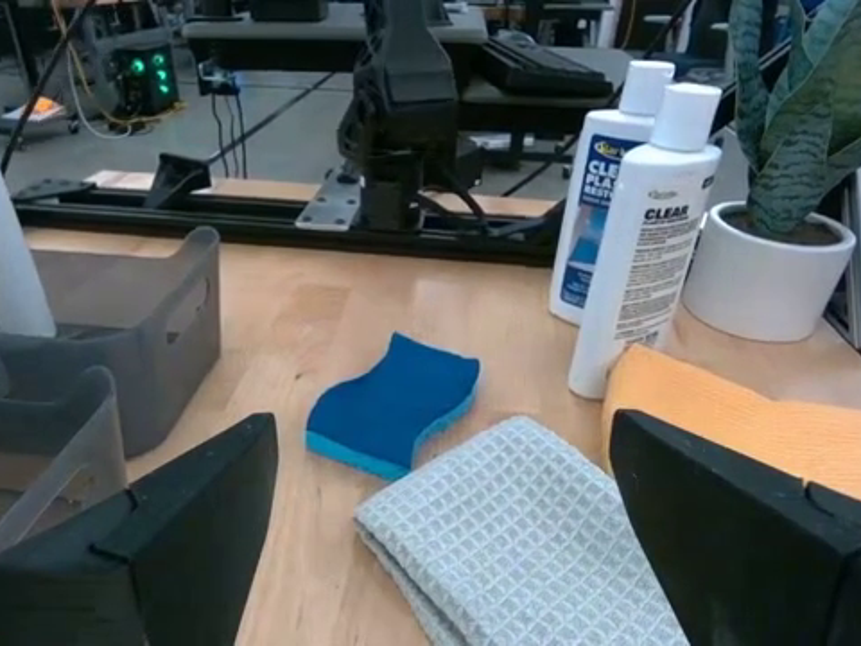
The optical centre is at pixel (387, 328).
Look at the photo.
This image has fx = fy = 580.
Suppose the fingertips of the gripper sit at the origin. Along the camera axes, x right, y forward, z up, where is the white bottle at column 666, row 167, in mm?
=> (128, 176, 99)
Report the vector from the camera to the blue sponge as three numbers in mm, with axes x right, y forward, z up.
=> (-6, 321, -47)
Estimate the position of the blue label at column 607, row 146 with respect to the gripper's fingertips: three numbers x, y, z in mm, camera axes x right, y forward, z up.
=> (130, 259, 136)
